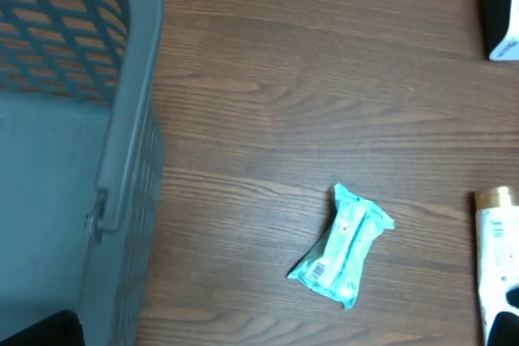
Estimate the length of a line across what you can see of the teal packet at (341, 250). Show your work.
True size ≈ 12.2 cm
Opposite edges: (319, 293), (368, 201)
Size in pixels = √((368 - 319)² + (293 - 201)²) = 104 px
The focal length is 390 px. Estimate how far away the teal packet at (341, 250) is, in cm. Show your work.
Distance = focal length × true size / size in pixels = 390 × 12.2 / 104 = 45.8 cm
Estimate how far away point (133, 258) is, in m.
0.33
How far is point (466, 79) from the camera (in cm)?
52.1
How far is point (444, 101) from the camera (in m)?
0.51
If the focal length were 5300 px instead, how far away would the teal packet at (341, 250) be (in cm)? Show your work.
Distance = focal length × true size / size in pixels = 5300 × 12.2 / 104 = 621.7 cm
